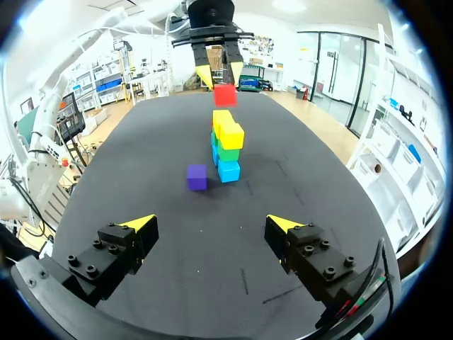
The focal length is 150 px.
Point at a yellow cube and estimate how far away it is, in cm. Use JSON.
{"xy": [231, 132], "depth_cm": 21.3}
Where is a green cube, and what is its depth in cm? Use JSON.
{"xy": [225, 155], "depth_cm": 24.0}
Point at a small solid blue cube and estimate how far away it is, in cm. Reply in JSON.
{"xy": [228, 169], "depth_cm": 24.1}
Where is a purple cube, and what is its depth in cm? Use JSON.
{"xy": [197, 171], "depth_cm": 23.4}
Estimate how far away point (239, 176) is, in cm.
26.9
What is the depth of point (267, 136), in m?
0.381
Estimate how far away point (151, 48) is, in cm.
269.8
